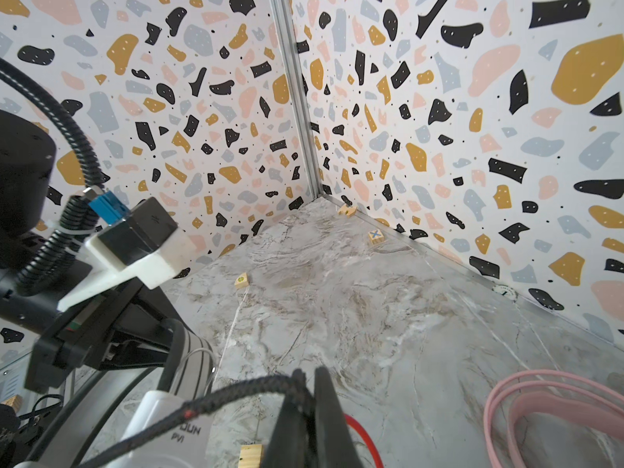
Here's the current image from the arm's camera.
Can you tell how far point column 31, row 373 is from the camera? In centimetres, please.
17.3
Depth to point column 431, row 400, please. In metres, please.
0.374
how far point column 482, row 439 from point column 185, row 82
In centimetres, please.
79.4
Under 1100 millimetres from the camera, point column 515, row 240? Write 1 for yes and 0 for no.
1
